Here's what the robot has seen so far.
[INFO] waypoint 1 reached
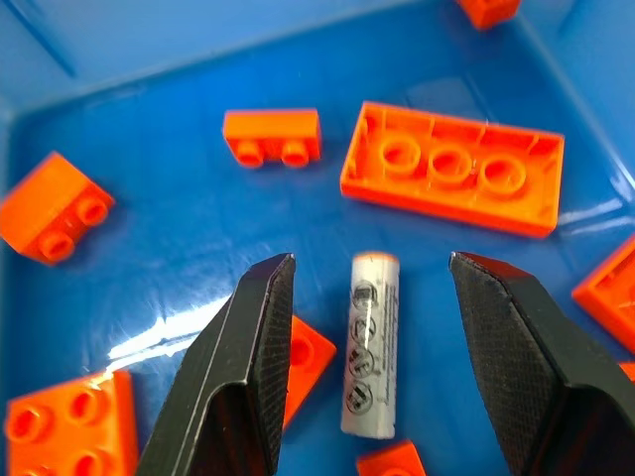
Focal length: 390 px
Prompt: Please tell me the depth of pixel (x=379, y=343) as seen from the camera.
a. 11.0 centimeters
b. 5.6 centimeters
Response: a

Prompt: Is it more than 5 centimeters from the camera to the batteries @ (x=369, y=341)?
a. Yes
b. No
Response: a

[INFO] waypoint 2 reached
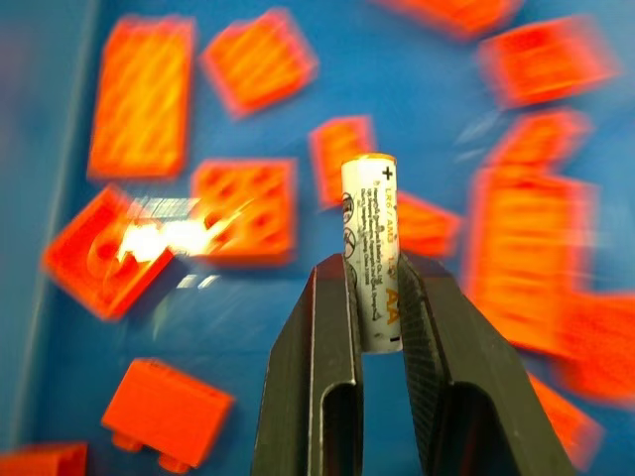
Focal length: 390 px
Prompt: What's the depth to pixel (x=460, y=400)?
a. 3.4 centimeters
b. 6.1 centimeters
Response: b

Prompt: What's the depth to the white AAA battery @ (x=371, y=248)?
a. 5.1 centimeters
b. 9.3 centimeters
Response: b

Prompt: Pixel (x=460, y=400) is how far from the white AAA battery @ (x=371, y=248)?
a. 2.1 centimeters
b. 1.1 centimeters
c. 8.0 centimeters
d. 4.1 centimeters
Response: d

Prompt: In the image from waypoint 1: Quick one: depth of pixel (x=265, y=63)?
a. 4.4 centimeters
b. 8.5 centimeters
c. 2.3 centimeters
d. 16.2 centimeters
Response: d

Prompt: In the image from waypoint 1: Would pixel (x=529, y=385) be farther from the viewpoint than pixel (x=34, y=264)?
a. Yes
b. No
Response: b

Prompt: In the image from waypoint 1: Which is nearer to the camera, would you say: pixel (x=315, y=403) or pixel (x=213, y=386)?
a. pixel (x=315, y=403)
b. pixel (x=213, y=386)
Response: b

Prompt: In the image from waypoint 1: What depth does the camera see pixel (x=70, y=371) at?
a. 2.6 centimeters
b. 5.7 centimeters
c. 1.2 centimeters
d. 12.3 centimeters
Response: d

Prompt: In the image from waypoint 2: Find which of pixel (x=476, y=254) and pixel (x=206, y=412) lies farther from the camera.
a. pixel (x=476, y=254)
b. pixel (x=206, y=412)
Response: a

